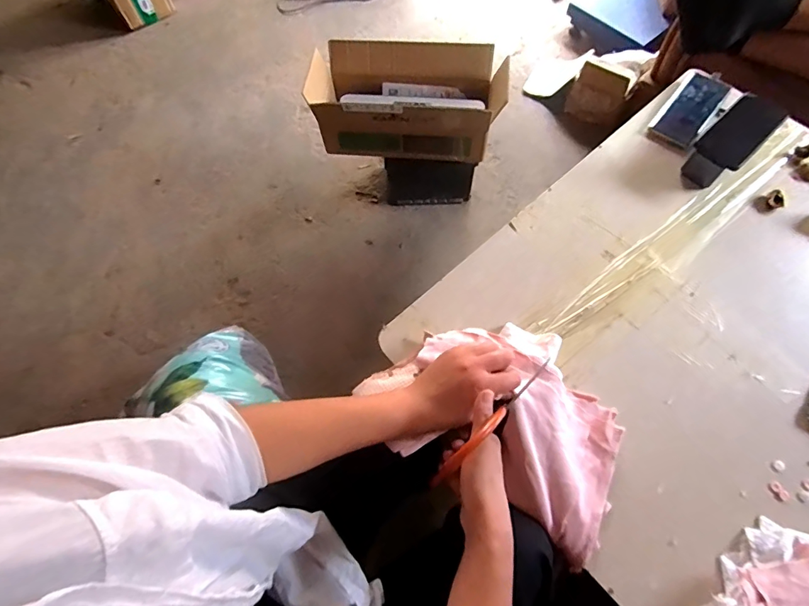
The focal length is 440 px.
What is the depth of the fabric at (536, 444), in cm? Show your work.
Opposite edges: (364, 379), (590, 558)
Physical span ~ 35.2 cm
Span in the image = sqrt((590 - 364)**2 + (558 - 379)**2) = 288 px
Depth = focal length * physical span / span in the image = 440 * 35.2 / 288 = 53.8 cm
